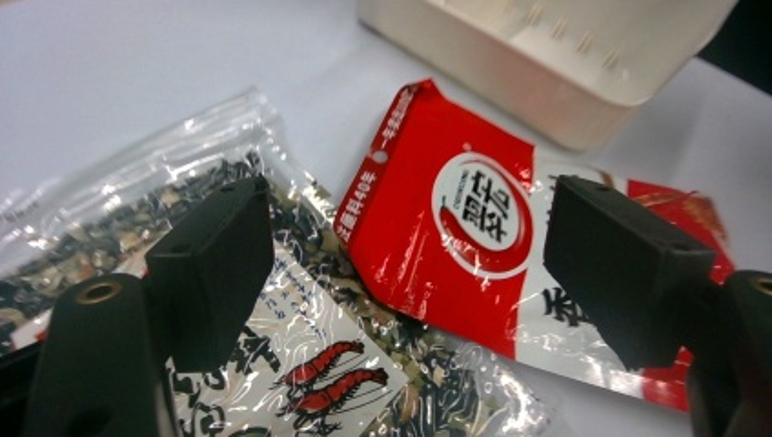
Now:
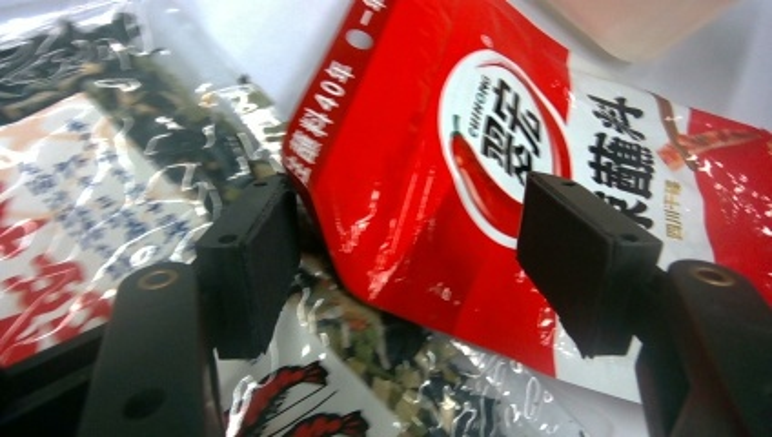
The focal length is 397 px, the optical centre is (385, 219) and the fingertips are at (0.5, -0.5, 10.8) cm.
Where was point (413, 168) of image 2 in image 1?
[415, 230]
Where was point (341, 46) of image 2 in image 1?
[369, 161]
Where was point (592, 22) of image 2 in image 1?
[547, 126]
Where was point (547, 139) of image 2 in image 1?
[514, 206]
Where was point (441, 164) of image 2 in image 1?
[433, 227]
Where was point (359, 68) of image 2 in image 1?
[380, 173]
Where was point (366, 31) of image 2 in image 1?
[384, 151]
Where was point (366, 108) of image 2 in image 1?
[385, 196]
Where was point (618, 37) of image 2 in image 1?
[568, 134]
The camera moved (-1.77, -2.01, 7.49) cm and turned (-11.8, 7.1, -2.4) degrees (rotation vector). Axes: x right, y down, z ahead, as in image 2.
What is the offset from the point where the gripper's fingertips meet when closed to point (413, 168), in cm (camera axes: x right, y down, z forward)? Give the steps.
Same point in image 1: (415, 230)
Lens distortion: small
With the camera's turn undone = (415, 230) rotated by (11.8, -7.1, 2.4) degrees = (367, 148)
Disparity in x = 367 - 413 = -46 px
Pixels from centre = 367 - 385 = -18 px
Depth = (focal length * move right - pixels from centre * move ahead) / disparity = (397 * (-1.77) - (-18) * 7.49) / (-46) = (-702.69 - (-134.82)) / (-46) = -567.87 / (-46) = 12.3 cm
Right of the camera = (x - centre x) * depth / focal length = (413 - 385) * 12.3 / 397 = 0.9 cm
Down from the camera = (y - centre y) * depth / focal length = (168 - 219) * 12.3 / 397 = -1.6 cm
Offset = (right, down, depth) - fingertips = (0.9, -1.6, 12.3) - (0.5, -0.5, 10.8) = (0.4, -1.1, 1.5) cm
Between the fingers? no
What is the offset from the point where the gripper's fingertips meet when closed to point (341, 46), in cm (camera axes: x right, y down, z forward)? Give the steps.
Same point in image 1: (369, 161)
Lens distortion: small
With the camera's turn undone = (369, 161) rotated by (11.8, -7.1, 2.4) degrees = (321, 70)
Disparity in y = 70 - 46 = 24 px
Pixels from centre = 70 - 219 = -149 px
Depth = (focal length * move down - pixels from centre * move ahead) / disparity = (397 * (-2.01) - (-149) * 7.49) / 24 = (-797.97 - (-1116.01)) / 24 = 318.04 / 24 = 13.3 cm
Right of the camera = (x - centre x) * depth / focal length = (341 - 385) * 13.3 / 397 = -1.5 cm
Down from the camera = (y - centre y) * depth / focal length = (46 - 219) * 13.3 / 397 = -5.8 cm
Offset = (right, down, depth) - fingertips = (-1.5, -5.8, 13.3) - (0.5, -0.5, 10.8) = (-2.0, -5.3, 2.5) cm
Between the fingers? no
